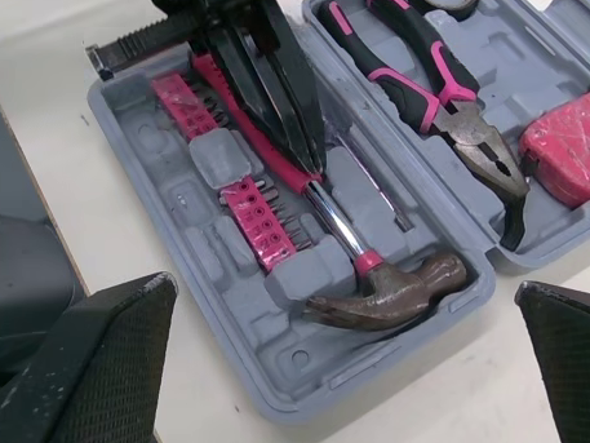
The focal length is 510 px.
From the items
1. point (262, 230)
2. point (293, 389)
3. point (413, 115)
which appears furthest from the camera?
point (413, 115)

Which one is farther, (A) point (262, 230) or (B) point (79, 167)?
(B) point (79, 167)

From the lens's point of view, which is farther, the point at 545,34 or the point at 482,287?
the point at 545,34

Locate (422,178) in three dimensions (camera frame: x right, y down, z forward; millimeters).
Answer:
(61, -20, 242)

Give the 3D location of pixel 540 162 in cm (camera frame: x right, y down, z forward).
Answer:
(12.5, -3.0, 25.3)

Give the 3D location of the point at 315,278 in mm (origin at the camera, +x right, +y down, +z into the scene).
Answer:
(9, 25, 222)

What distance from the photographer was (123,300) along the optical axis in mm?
80

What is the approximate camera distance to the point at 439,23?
295 millimetres

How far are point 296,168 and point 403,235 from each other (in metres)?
0.059

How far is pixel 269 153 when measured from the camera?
0.250 metres

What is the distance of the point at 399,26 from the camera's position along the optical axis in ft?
0.973

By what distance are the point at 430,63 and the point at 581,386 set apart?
0.234 metres

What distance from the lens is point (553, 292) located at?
88 millimetres

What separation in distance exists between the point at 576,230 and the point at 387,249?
92mm

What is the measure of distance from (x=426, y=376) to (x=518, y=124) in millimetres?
143

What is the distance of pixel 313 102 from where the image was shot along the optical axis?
8.97 inches

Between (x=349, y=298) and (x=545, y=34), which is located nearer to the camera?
(x=349, y=298)

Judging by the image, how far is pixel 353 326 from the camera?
0.210m

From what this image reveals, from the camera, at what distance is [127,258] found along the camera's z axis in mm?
244

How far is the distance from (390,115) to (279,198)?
7.2 cm

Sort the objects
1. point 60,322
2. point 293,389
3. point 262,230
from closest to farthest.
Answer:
point 60,322
point 293,389
point 262,230

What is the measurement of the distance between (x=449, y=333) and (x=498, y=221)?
6.2 centimetres

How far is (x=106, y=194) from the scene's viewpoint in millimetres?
261
